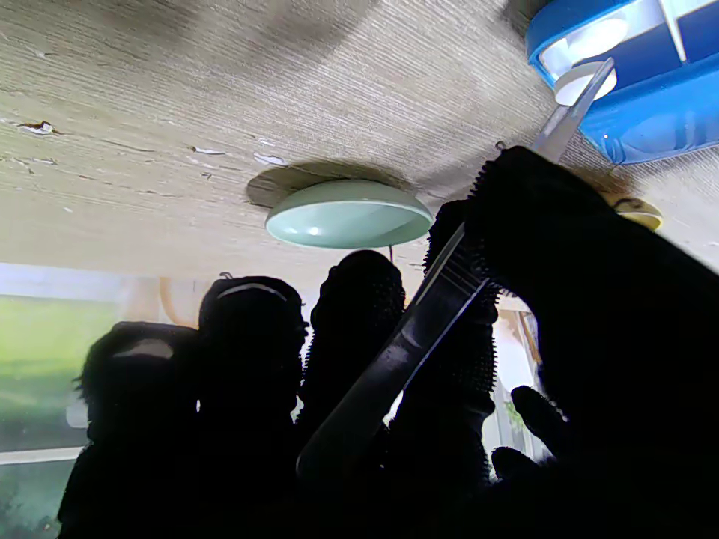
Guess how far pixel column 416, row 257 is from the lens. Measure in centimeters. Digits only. 40.9
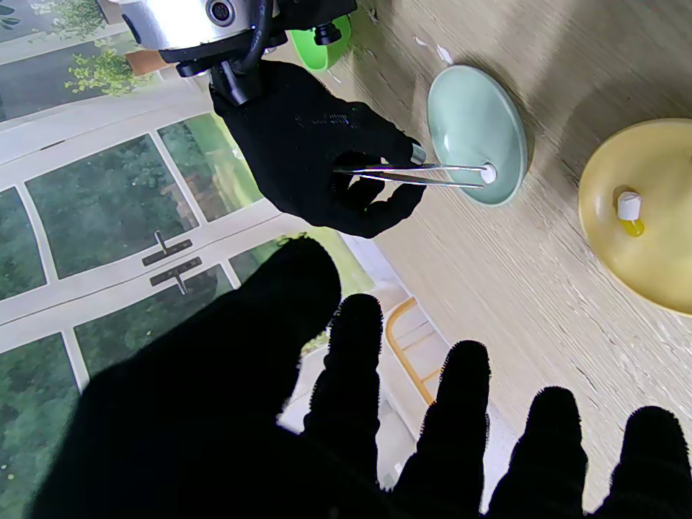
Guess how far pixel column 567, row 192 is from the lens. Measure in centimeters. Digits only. 21.2
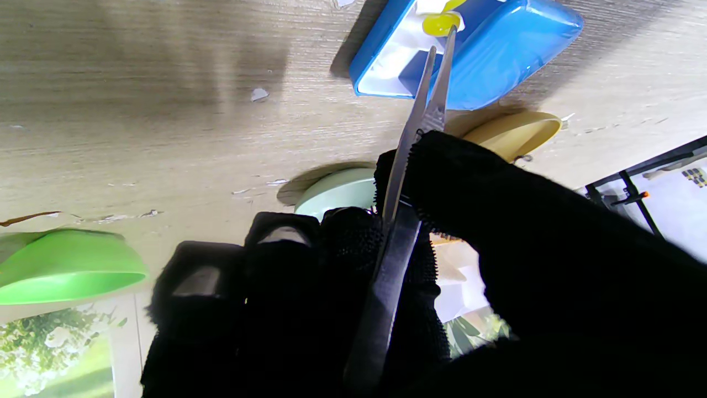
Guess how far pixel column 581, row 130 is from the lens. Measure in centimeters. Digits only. 33.7
